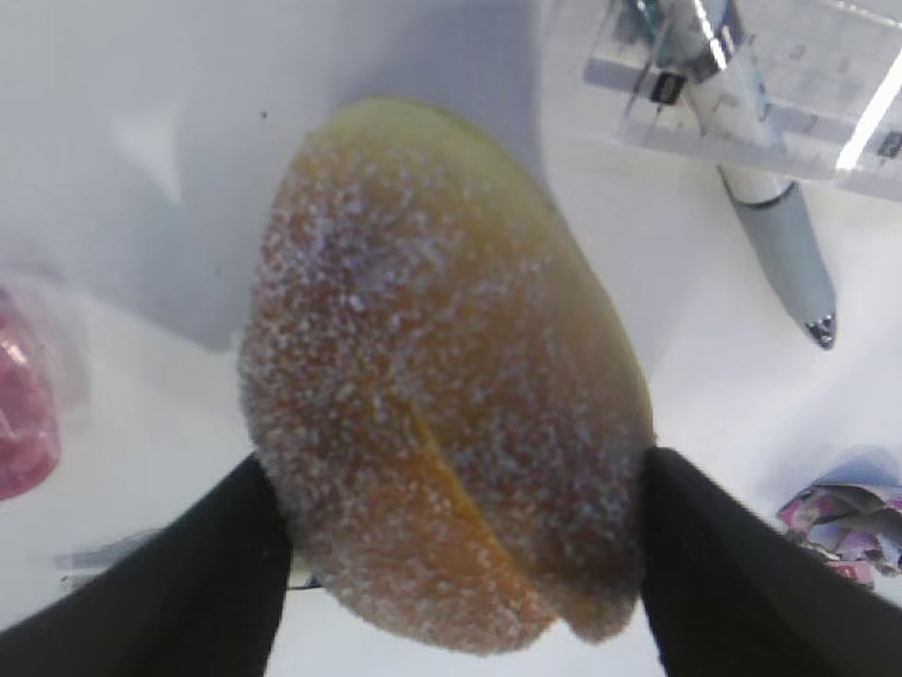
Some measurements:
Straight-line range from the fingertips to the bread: 43 mm.
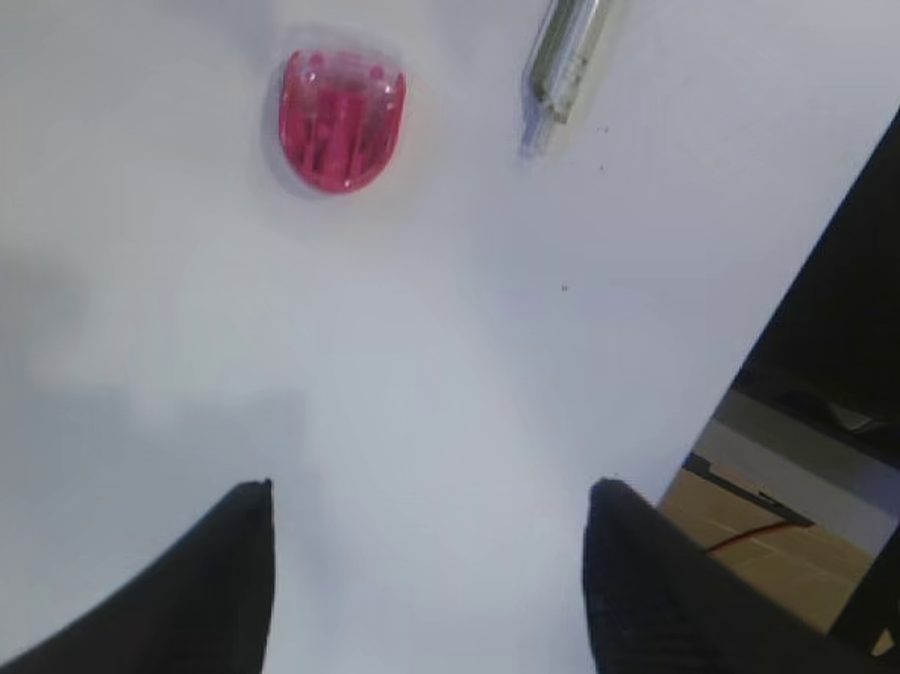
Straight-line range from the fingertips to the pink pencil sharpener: 149 mm.
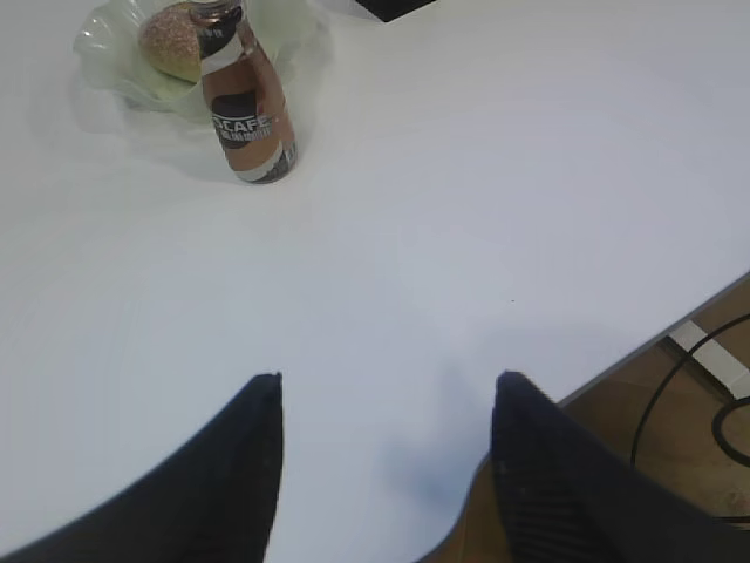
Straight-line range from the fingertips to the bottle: 333 mm.
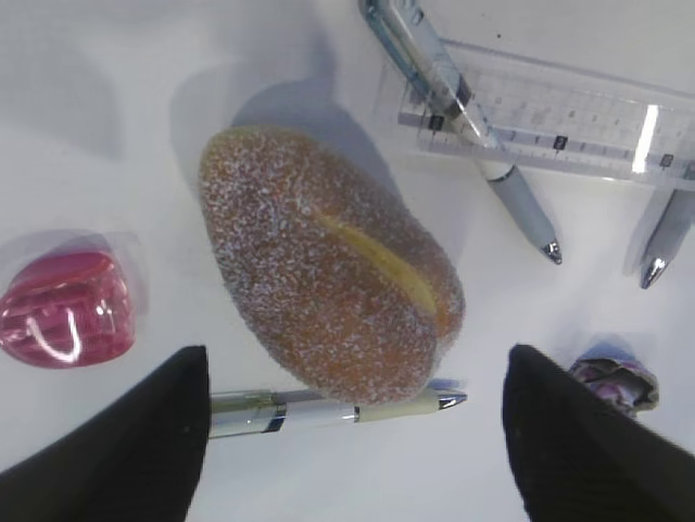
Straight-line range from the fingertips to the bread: 31 mm.
